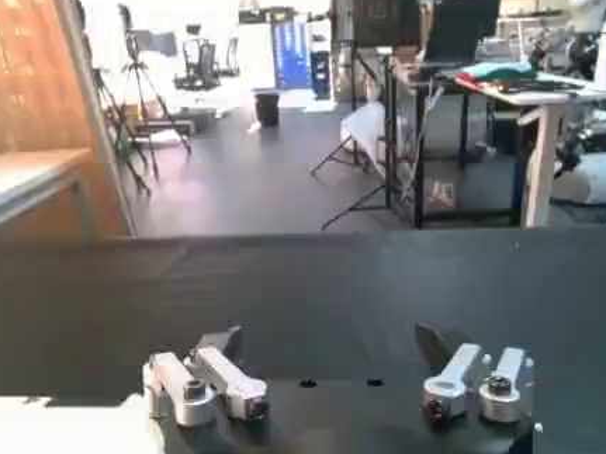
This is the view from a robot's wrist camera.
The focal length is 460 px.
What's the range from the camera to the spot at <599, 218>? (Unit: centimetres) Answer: 234.5 cm
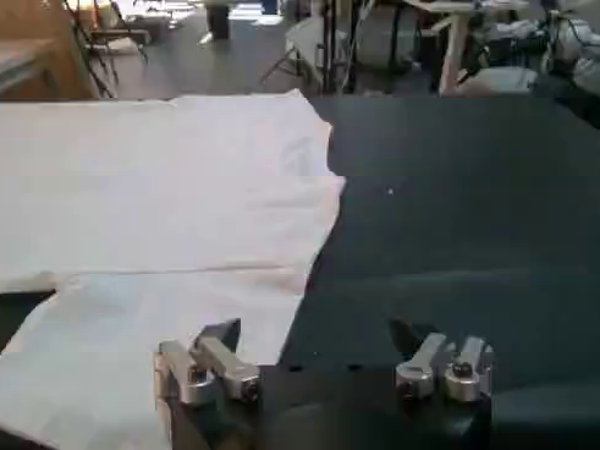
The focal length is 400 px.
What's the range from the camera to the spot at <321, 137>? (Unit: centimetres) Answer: 59.1 cm
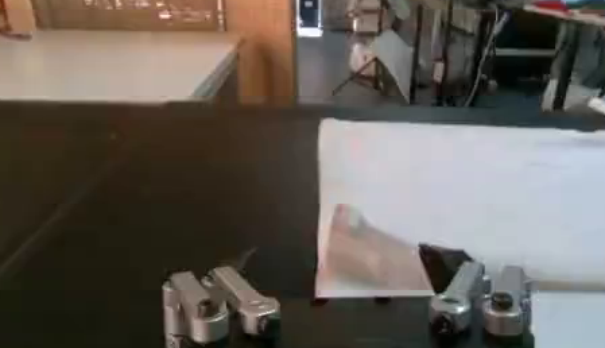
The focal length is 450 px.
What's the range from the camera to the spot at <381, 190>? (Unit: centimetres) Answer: 37.1 cm
